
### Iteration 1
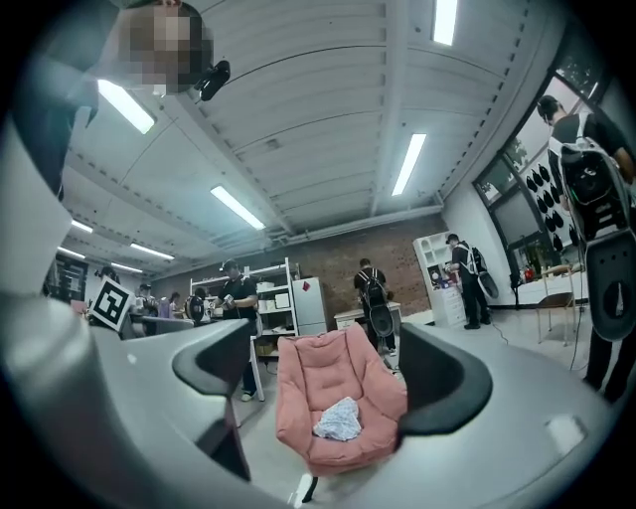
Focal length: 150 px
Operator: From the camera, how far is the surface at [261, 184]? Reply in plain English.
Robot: Along the camera's viewing axis, the surface at [261, 184] is 2.16 metres out.
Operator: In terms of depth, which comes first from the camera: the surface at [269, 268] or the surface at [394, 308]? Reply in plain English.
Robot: In the depth comparison of the surface at [269, 268] and the surface at [394, 308], the closer one is the surface at [394, 308].

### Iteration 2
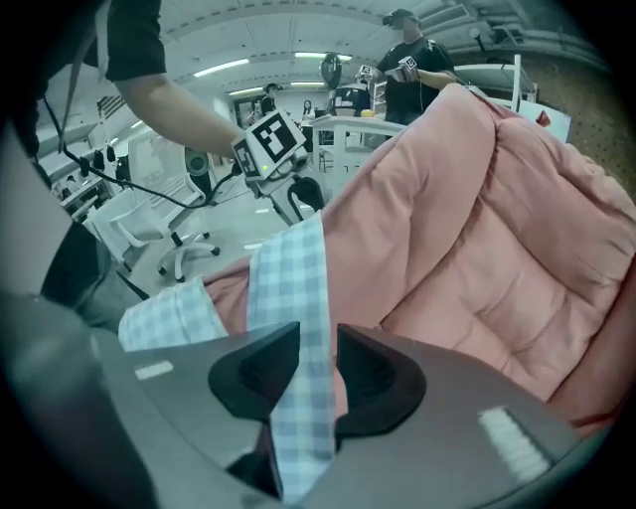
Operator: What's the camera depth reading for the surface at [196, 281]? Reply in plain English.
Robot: The surface at [196, 281] is at a depth of 0.12 metres.
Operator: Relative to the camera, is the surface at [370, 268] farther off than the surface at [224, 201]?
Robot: nope

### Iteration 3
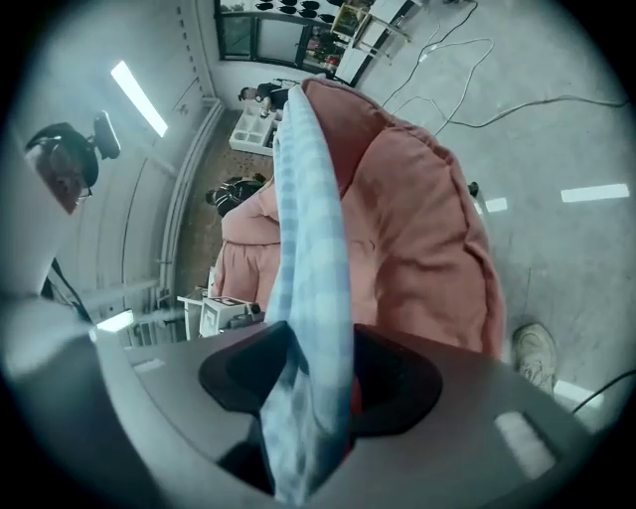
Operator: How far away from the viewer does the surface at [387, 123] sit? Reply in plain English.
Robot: The surface at [387, 123] sits 0.18 metres from the camera.
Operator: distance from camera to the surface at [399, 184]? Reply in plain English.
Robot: The surface at [399, 184] sits 0.18 metres from the camera.
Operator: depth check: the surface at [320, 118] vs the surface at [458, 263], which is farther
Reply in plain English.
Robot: Of the pair the surface at [320, 118] and the surface at [458, 263], the one farther out is the surface at [320, 118].
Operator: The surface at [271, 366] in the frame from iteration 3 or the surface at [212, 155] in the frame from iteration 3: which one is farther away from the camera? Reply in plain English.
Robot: In terms of distance to the camera, between the surface at [271, 366] in the frame from iteration 3 and the surface at [212, 155] in the frame from iteration 3 the larger belongs to the surface at [212, 155] in the frame from iteration 3.
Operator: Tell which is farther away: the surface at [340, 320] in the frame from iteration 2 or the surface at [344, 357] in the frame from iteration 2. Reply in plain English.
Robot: Of the surface at [340, 320] in the frame from iteration 2 and the surface at [344, 357] in the frame from iteration 2, the more distant from the viewpoint is the surface at [340, 320] in the frame from iteration 2.
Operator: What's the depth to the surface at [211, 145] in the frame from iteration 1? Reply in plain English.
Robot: From where the picture was taken, the surface at [211, 145] in the frame from iteration 1 is about 1.20 metres away.
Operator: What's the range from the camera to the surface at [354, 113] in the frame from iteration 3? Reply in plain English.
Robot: In camera coordinates, the surface at [354, 113] in the frame from iteration 3 has a depth of 0.18 metres.
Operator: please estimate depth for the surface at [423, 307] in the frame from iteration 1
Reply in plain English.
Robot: The photo places the surface at [423, 307] in the frame from iteration 1 at a depth of 2.76 metres.
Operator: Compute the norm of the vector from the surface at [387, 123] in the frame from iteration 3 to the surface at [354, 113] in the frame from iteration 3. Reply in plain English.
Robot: The surface at [354, 113] in the frame from iteration 3 lies at a distance from the surface at [387, 123] in the frame from iteration 3 of about 0.05 metres.
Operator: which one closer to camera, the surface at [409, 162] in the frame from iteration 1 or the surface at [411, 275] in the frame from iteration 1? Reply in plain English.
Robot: For the surface at [409, 162] in the frame from iteration 1 versus the surface at [411, 275] in the frame from iteration 1, closer to the camera is the surface at [409, 162] in the frame from iteration 1.
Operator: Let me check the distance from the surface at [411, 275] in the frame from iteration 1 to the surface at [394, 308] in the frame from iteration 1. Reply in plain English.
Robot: distance from the surface at [411, 275] in the frame from iteration 1 to the surface at [394, 308] in the frame from iteration 1 is roughly 1.05 metres
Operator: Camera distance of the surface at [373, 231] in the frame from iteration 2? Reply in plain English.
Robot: The surface at [373, 231] in the frame from iteration 2 is at a depth of 0.16 metres.
